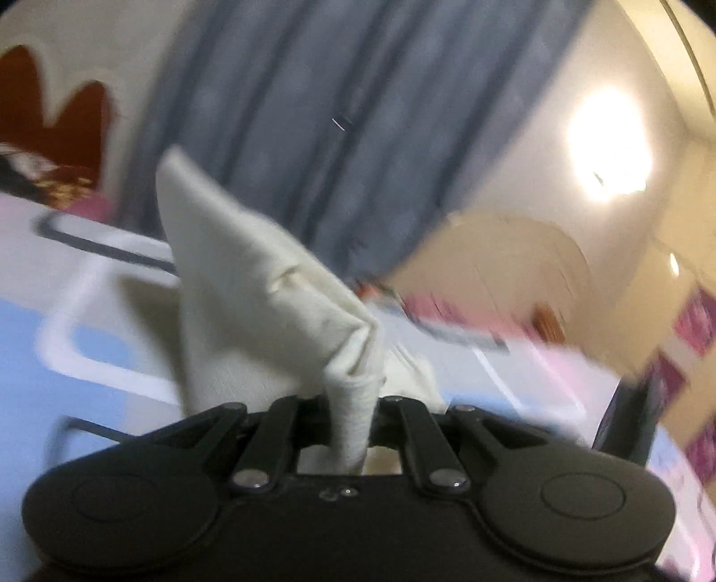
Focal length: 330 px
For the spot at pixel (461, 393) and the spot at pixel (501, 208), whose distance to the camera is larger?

The spot at pixel (501, 208)

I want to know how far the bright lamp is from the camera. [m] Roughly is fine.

1.3 m

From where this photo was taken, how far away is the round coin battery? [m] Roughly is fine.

Not in frame

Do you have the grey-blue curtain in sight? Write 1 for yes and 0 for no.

1

